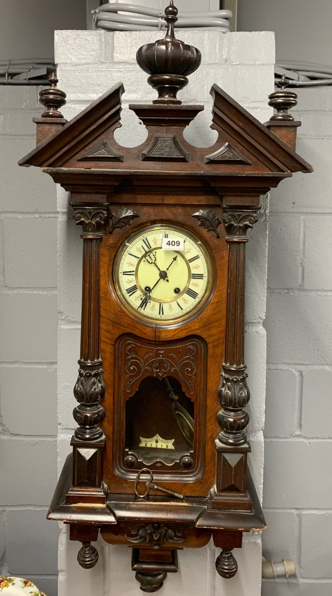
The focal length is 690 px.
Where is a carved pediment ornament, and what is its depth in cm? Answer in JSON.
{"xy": [166, 149], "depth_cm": 118.2}
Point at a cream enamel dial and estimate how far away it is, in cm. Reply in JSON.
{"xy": [163, 273], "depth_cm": 123.3}
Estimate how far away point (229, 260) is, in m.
1.218
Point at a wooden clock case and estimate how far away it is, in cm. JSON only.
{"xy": [161, 349], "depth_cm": 124.2}
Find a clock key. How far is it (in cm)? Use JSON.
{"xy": [152, 486], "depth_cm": 124.6}
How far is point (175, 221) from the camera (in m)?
1.222
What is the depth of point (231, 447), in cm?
122.9
